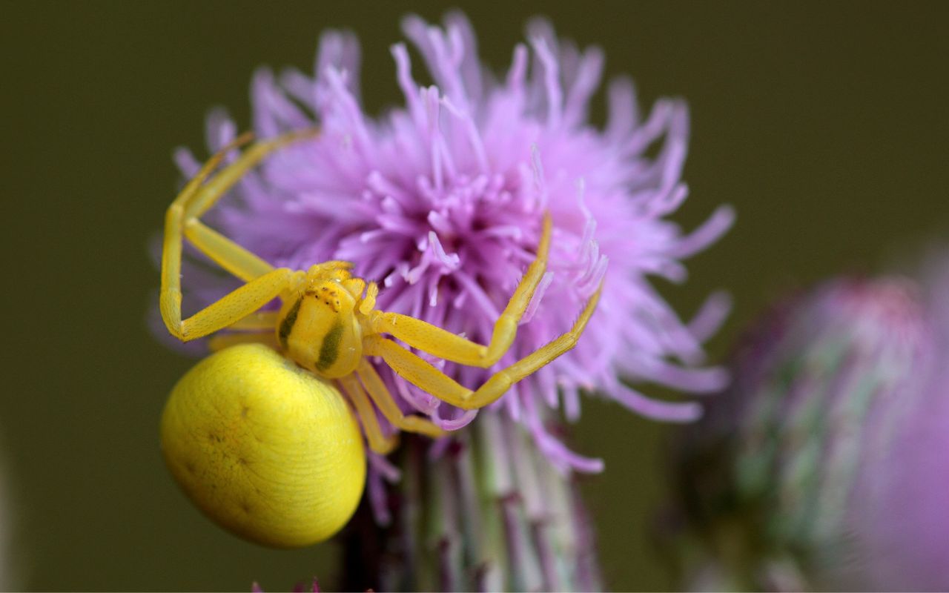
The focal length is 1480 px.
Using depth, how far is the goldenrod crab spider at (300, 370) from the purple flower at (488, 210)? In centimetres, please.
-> 0.7 cm
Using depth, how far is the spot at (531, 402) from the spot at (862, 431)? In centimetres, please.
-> 1.3 cm
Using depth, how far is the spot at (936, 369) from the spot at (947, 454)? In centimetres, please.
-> 0.5 cm
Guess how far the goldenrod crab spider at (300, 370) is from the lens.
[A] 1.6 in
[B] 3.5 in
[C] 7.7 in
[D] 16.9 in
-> A
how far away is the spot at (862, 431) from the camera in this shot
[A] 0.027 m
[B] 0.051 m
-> B
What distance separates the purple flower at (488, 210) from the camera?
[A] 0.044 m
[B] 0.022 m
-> A
